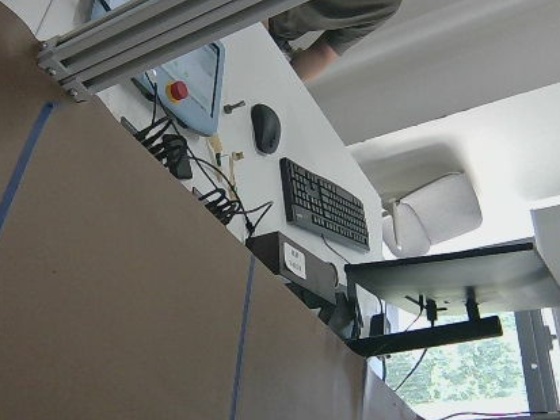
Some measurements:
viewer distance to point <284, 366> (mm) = 934
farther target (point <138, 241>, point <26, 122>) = point <138, 241>
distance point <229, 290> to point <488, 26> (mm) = 1970
